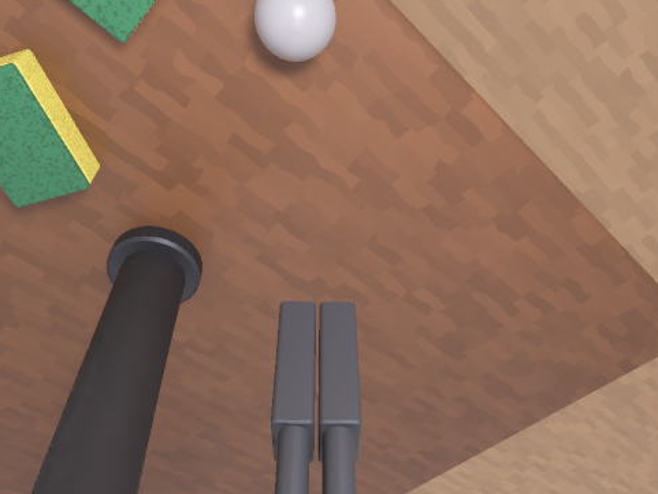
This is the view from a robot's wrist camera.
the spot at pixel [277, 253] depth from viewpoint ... 554 millimeters
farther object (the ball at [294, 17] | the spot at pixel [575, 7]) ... the spot at pixel [575, 7]
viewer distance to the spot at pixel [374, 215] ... 531 millimeters
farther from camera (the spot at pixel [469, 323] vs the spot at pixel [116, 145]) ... the spot at pixel [469, 323]
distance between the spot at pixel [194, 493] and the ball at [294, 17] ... 714 millimeters
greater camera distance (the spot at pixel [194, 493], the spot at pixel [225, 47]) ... the spot at pixel [194, 493]
